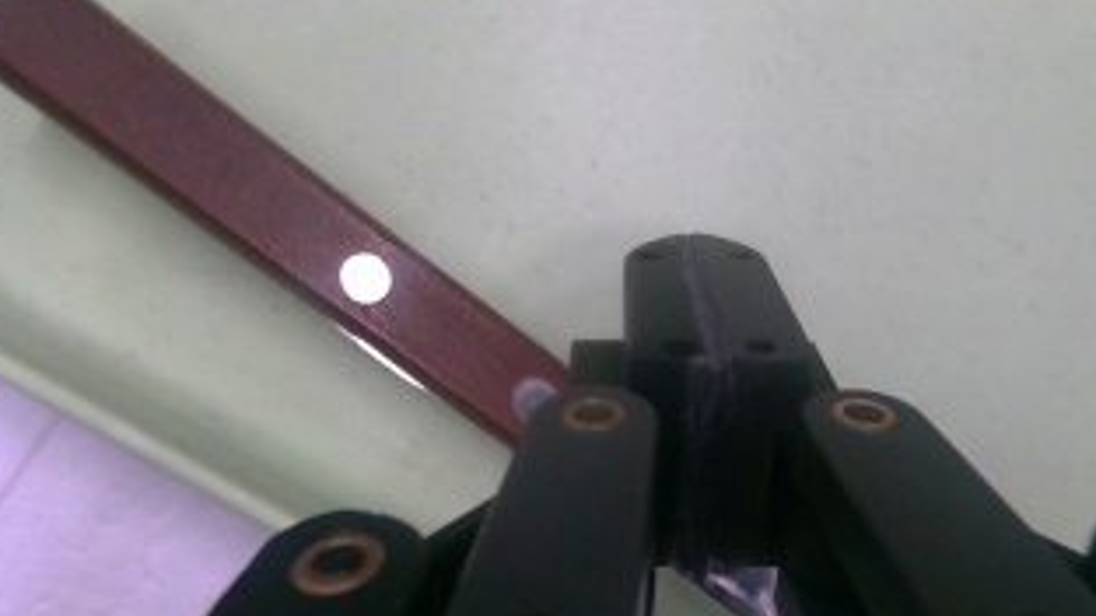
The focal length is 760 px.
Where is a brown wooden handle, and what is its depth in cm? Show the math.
Position in the image: (257, 218)
Endpoints: (235, 248), (300, 161)
Apparent size = sqrt((300 - 235)**2 + (248 - 161)**2) = 109 px
Actual size ~ 1.5 cm
Distance = focal length * actual size / apparent size = 760 * 1.5 / 109 = 10.5 cm
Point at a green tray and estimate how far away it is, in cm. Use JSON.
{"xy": [1027, 134], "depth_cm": 11.7}
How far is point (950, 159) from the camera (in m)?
0.116
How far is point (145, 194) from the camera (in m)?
0.111
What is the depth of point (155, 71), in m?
0.104
